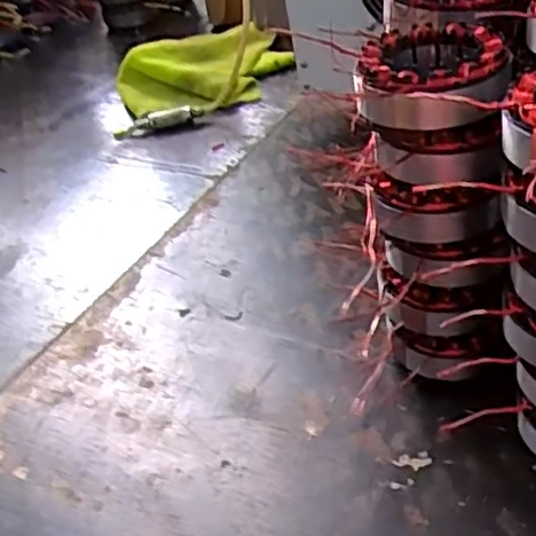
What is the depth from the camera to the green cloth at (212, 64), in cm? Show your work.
Opposite edges: (116, 86), (294, 55)
Real size across the view ≈ 23.1 cm
Apparent size = sqrt((294 - 116)^2 + (86 - 55)^2) = 181 px
Focal length ≈ 730 px
Distance from the camera = focal length * real size / apparent size = 730 * 23.1 / 181 = 93.2 cm
